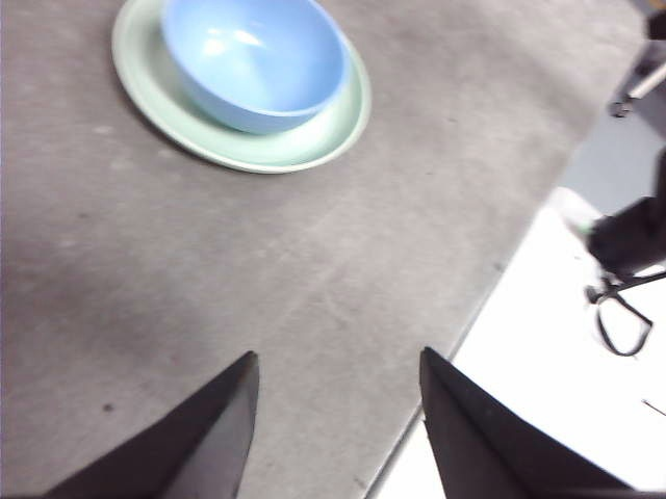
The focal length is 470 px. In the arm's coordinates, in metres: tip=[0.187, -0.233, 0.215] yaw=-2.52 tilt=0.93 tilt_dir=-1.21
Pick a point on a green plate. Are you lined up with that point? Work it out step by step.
Green plate: pixel (312, 141)
Where the gripper would land if lowered vertically: (239, 455)
Error right in the picture ≈ 0.034 m
Error up in the picture ≈ 0.243 m
Picture right, in the arm's axes = (cos(yaw), sin(yaw)) = (cos(-2.52), sin(-2.52)) = (-0.813, -0.582)
Picture up, in the arm's axes = (-sin(yaw), cos(yaw)) = (0.582, -0.813)
Move = error right * picture right + error up * picture up = 0.034 * (-0.813, -0.582) + 0.243 * (0.582, -0.813) = (0.114, -0.217) m
Goal = tip + move = (0.187, -0.233) + (0.114, -0.217) = (0.301, -0.450) m
Length of the move = sqrt(0.114^2 + (-0.217)^2) = 0.245 m
Lined up (within 0.02 m)? 0.245 >= 0.02, so no
